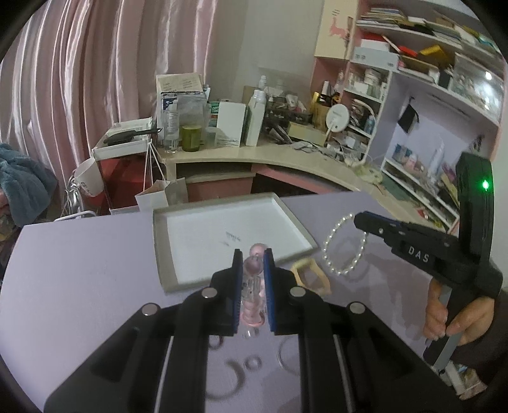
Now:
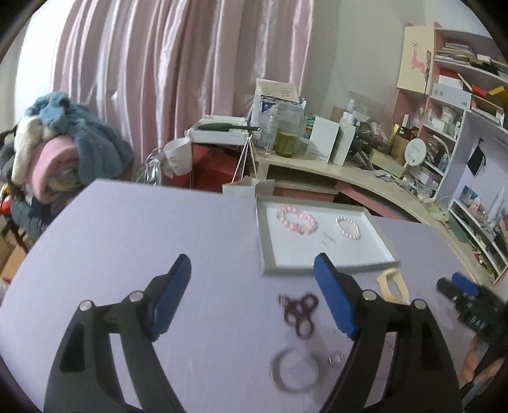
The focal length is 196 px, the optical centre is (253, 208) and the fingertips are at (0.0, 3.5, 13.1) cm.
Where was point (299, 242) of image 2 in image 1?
[202, 250]
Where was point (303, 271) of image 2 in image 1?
[207, 282]
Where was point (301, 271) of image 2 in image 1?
[205, 282]
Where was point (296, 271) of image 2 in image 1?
[200, 283]
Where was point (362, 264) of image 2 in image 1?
[275, 259]
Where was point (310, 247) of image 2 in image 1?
[214, 253]
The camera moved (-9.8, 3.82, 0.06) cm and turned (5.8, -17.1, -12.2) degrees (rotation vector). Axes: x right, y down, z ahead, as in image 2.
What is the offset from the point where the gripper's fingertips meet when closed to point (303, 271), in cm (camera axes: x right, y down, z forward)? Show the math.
In image 1: (207, 282)
Lens distortion: too large to triangulate
Depth ~ 28.7 cm
Right of the camera ~ 7.8 cm
Down from the camera ~ 9.9 cm
Offset = (right, down, depth) - fingertips = (7.8, 9.9, 28.7) - (0.0, 3.5, 13.1) = (7.8, 6.4, 15.6) cm
Between the fingers? no
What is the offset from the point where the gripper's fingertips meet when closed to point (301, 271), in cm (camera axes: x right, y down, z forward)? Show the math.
In image 1: (205, 282)
Lens distortion: too large to triangulate
Depth ~ 28.6 cm
Right of the camera ~ 7.4 cm
Down from the camera ~ 9.8 cm
Offset = (right, down, depth) - fingertips = (7.4, 9.8, 28.6) - (0.0, 3.5, 13.1) = (7.4, 6.3, 15.5) cm
Between the fingers? no
